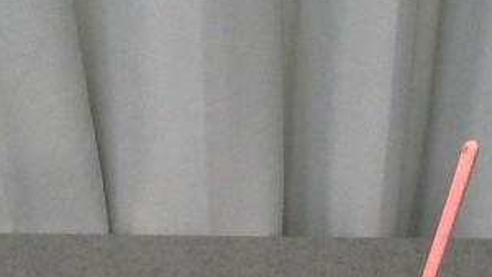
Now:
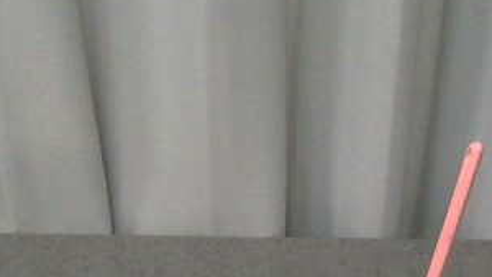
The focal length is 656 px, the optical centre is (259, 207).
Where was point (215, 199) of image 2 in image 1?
[212, 198]
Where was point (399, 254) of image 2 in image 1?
[396, 253]
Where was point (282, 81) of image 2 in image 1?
[279, 80]
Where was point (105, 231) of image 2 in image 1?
[103, 231]
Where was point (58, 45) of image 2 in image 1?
[54, 44]
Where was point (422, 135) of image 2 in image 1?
[419, 133]
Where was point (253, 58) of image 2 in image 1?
[249, 57]
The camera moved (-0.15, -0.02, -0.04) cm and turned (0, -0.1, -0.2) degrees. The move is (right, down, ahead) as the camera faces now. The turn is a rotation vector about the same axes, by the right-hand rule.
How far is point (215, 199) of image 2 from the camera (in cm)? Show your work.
Same point in image 1: (212, 198)
Lens distortion: small
Without the rotation = (212, 198) rotated by (0, 0.1, 0.2) degrees = (213, 198)
Parallax in x = 213 - 215 = -2 px, too small to triangulate
Depth by eye ≈ 61.5 cm
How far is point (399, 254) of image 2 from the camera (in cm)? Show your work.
Same point in image 1: (396, 253)
Lens distortion: small
Without the rotation = (396, 253) rotated by (0, 0.1, 0.2) degrees = (397, 253)
Parallax in x = 397 - 399 = -2 px, too small to triangulate
Depth by eye ≈ 61.4 cm
